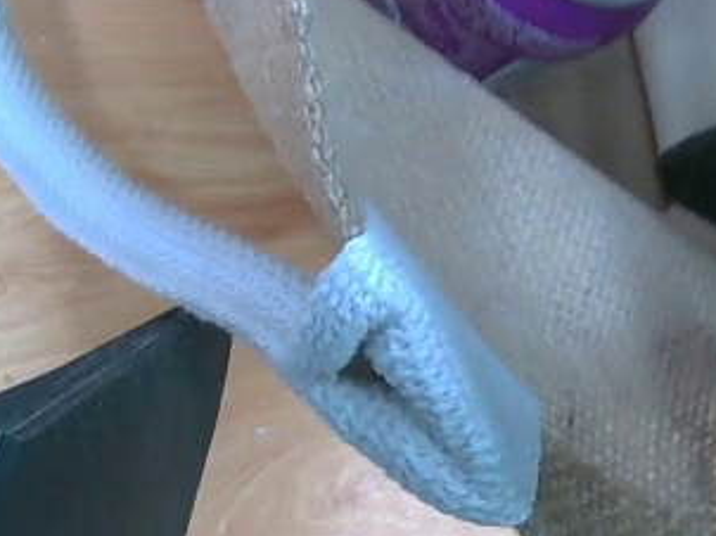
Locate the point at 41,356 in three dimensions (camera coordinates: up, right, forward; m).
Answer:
(-0.025, -0.089, 0.280)

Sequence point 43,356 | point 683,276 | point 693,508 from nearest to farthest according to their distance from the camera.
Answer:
point 693,508 → point 683,276 → point 43,356

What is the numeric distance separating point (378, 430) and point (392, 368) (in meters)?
0.011

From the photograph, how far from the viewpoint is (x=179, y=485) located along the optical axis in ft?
0.447

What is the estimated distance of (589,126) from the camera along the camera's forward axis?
12.88 inches

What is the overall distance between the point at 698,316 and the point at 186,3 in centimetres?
20.1

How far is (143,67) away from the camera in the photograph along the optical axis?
29.3 centimetres

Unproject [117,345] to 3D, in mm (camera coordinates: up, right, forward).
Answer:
(-10, -32, 131)

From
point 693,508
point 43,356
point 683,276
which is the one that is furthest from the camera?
point 43,356

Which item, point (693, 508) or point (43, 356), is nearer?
point (693, 508)

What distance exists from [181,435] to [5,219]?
0.166 meters

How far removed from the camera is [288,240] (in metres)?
0.300

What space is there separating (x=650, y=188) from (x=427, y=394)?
0.244 m

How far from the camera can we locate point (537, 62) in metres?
0.238

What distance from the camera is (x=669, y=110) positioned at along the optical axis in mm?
322

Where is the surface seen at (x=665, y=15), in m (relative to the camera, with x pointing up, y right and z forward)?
(0.093, 0.112, 0.323)

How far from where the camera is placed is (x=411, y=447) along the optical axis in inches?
4.71

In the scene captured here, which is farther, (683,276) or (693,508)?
(683,276)

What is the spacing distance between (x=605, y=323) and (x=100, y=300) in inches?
6.87

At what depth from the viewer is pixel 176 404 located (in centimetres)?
13.3

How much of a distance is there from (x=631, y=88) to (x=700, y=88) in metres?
0.027

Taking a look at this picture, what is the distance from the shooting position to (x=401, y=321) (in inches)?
4.34

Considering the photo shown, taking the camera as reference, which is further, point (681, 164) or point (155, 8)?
point (155, 8)
